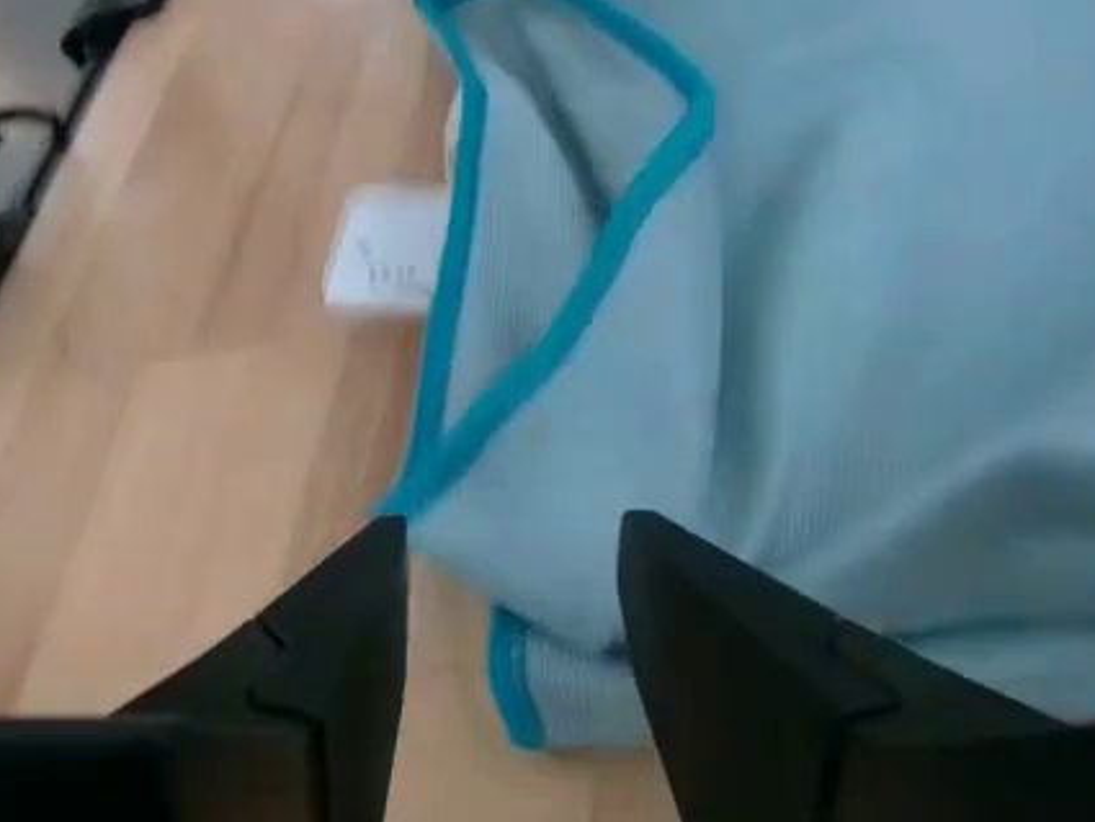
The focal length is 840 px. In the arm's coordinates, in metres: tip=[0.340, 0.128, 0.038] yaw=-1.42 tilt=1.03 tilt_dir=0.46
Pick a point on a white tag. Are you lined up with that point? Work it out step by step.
White tag: pixel (395, 215)
Spot straight below the gripper: (571, 604)
Offset right in the picture ≈ -0.041 m
Offset up in the picture ≈ 0.116 m
Picture right, in the arm's axes = (cos(yaw), sin(yaw)) = (cos(-1.42), sin(-1.42)) = (0.150, -0.989)
Picture up, in the arm's axes = (-sin(yaw), cos(yaw)) = (0.989, 0.150)
Move = offset right × picture right + offset up × picture up = -0.041 × (0.150, -0.989) + 0.116 × (0.989, 0.150) = (0.109, 0.058) m
Target = tip + move = (0.340, 0.128) + (0.109, 0.058) = (0.449, 0.186) m
Length of the move = √(0.109² + 0.058²) = 0.123 m
Lined up (within 0.02 m)? 0.123 ≥ 0.02, so no
